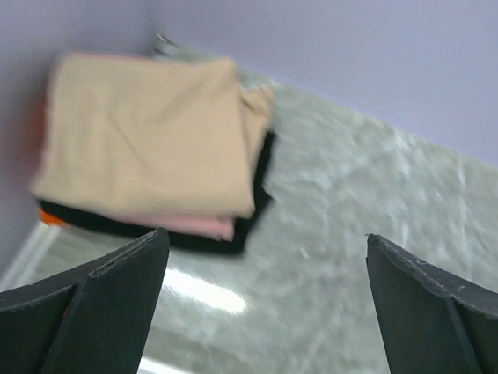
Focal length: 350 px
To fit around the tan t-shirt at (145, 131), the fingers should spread 24.3 centimeters.
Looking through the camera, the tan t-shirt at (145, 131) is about 41.2 centimeters away.
